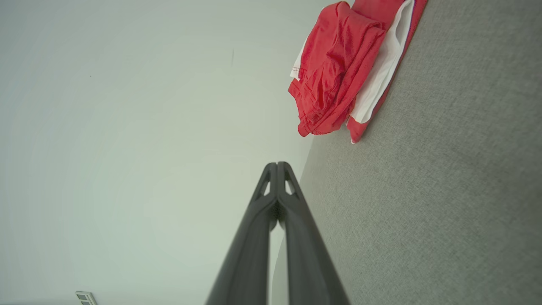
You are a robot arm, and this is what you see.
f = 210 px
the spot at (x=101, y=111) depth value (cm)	53.0
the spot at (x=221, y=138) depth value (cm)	60.1
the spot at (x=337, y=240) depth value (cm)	28.4
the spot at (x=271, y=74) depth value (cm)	51.8
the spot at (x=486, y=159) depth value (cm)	12.1
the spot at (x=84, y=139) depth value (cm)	55.3
